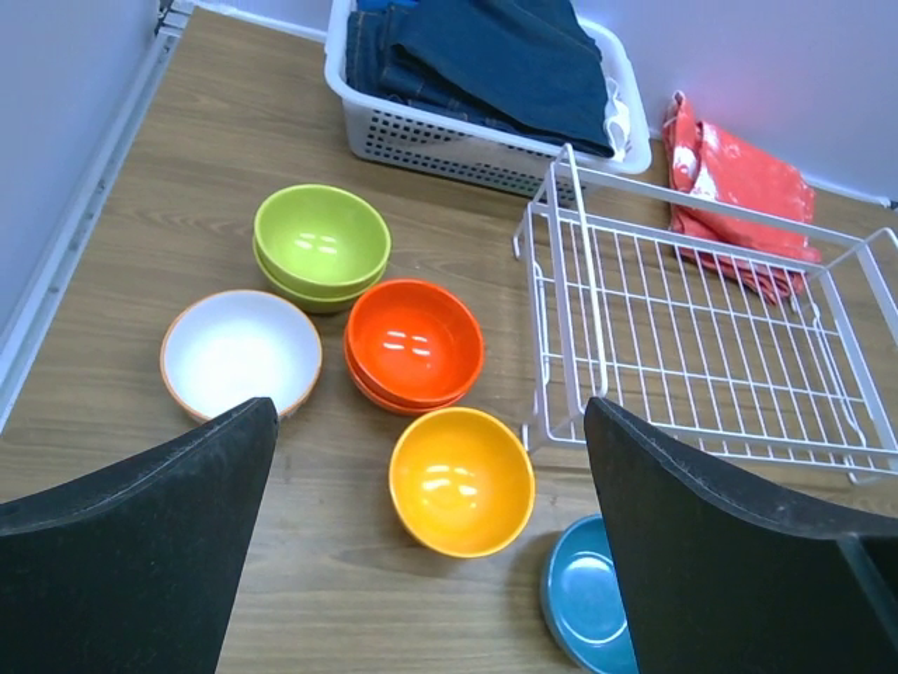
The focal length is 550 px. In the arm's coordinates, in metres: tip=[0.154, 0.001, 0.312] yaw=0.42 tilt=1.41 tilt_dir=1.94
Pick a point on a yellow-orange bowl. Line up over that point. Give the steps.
Yellow-orange bowl: at (463, 483)
Spot straight below the gripper: (321, 570)
Gap right in the picture ≈ 0.101 m
Gap up in the picture ≈ 0.065 m
Picture right, in the arm's axes = (cos(yaw), sin(yaw)) = (cos(0.42), sin(0.42)) = (0.913, 0.408)
Picture up, in the arm's axes = (-sin(yaw), cos(yaw)) = (-0.408, 0.913)
Move = gap right · picture right + gap up · picture up = 0.101 · (0.913, 0.408) + 0.065 · (-0.408, 0.913) = (0.066, 0.101) m
Goal = tip + move = (0.154, 0.001) + (0.066, 0.101) = (0.220, 0.102) m
Distance to move = √(0.066² + 0.101²) = 0.121 m
Lined up before the move (within 0.02 m)? 0.121 ≥ 0.02, so no
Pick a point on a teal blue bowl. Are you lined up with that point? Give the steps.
Teal blue bowl: at (584, 614)
Spot straight below the gripper: (321, 570)
Gap right in the picture ≈ 0.207 m
Gap up in the picture ≈ -0.026 m
Picture right, in the arm's axes = (cos(yaw), sin(yaw)) = (cos(0.42), sin(0.42)) = (0.913, 0.408)
Picture up, in the arm's axes = (-sin(yaw), cos(yaw)) = (-0.408, 0.913)
Move = gap right · picture right + gap up · picture up = 0.207 · (0.913, 0.408) + (-0.026) · (-0.408, 0.913) = (0.200, 0.061) m
Goal = tip + move = (0.154, 0.001) + (0.200, 0.061) = (0.354, 0.062) m
Distance to move = √(0.200² + 0.061²) = 0.209 m
Lined up (within 0.02 m)? 0.209 ≥ 0.02, so no
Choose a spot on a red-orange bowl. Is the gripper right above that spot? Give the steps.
Red-orange bowl: at (413, 336)
Spot straight below the gripper: (321, 570)
Gap right in the picture ≈ 0.052 m
Gap up in the picture ≈ 0.180 m
Picture right, in the arm's axes = (cos(yaw), sin(yaw)) = (cos(0.42), sin(0.42)) = (0.913, 0.408)
Picture up, in the arm's axes = (-sin(yaw), cos(yaw)) = (-0.408, 0.913)
Move = gap right · picture right + gap up · picture up = 0.052 · (0.913, 0.408) + 0.180 · (-0.408, 0.913) = (-0.026, 0.186) m
Goal = tip + move = (0.154, 0.001) + (-0.026, 0.186) = (0.128, 0.187) m
Distance to move = √((-0.026)² + 0.186²) = 0.188 m
Lined up (within 0.02 m)? 0.188 ≥ 0.02, so no
